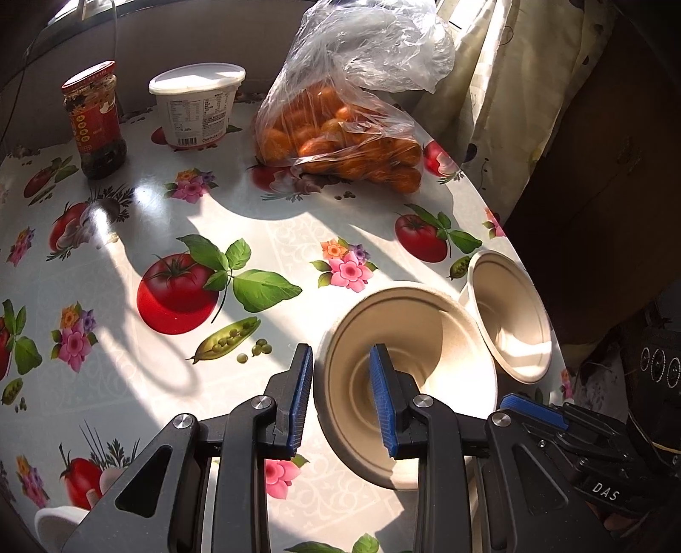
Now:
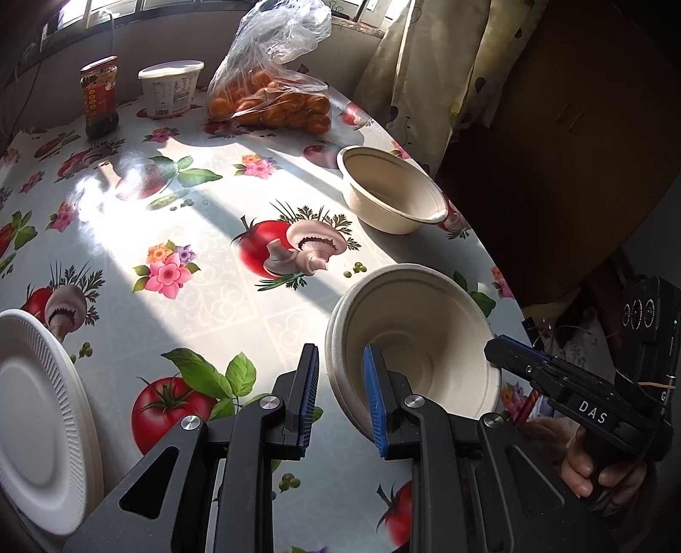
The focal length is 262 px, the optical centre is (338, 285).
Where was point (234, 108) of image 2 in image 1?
[296, 148]
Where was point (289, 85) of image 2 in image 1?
[370, 120]
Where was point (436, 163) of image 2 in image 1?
[507, 212]
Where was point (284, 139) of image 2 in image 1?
[367, 204]
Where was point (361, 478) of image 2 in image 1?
out of view
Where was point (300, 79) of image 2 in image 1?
[380, 108]
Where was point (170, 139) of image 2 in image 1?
[206, 197]
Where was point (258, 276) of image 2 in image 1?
hidden
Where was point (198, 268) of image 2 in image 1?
[306, 460]
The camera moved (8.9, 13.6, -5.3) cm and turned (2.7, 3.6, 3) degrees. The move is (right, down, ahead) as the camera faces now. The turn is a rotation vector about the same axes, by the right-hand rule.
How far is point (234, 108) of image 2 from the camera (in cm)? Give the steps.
In image 1: (296, 148)
Lens distortion: too large to triangulate
Depth by eye ≈ 30.2 cm
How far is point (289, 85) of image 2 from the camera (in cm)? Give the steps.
In image 1: (370, 120)
Lens distortion: too large to triangulate
Depth by eye ≈ 31.8 cm
